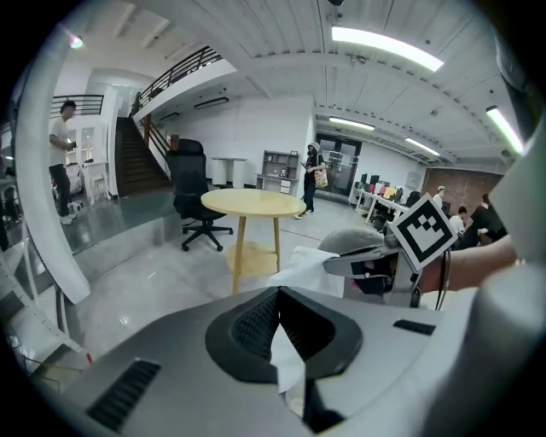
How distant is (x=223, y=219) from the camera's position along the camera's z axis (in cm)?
202.5

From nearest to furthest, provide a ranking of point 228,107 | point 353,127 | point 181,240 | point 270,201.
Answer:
point 270,201
point 181,240
point 228,107
point 353,127

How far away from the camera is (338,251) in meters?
0.30

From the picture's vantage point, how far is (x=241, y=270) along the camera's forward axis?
0.76m

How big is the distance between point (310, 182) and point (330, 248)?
2439 mm

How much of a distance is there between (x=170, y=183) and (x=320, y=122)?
4744mm

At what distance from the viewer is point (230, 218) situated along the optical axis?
2079mm

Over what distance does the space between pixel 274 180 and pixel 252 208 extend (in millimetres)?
2794

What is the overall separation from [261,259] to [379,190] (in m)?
3.20

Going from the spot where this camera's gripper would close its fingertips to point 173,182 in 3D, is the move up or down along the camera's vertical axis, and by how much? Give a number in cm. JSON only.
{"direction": "up", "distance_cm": 45.6}

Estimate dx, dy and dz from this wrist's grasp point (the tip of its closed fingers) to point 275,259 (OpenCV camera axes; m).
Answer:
(-0.008, 0.216, 0.820)

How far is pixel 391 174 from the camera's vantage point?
370.6 centimetres

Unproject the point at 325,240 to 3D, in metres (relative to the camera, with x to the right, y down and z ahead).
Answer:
(0.128, 0.045, 0.313)

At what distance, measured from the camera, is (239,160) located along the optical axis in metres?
2.82

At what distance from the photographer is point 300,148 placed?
106.62 inches

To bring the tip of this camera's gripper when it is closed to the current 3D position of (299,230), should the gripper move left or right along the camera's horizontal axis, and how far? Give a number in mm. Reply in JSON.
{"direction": "right", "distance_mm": 380}

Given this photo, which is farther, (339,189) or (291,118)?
(339,189)

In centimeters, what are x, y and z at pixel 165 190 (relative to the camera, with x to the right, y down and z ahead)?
(-231.6, -67.6, 222.2)

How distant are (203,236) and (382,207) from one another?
378.0 centimetres

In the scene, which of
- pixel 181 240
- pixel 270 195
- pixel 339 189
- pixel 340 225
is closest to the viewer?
pixel 270 195

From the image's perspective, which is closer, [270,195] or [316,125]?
[270,195]

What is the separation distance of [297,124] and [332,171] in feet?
9.24

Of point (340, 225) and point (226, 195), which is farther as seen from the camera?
point (340, 225)

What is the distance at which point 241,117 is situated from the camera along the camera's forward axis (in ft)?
9.25

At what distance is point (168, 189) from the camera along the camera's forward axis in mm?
2287

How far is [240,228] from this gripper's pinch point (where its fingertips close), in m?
0.60

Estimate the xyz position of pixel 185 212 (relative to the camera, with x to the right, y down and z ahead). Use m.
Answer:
(-0.840, -0.098, 1.069)
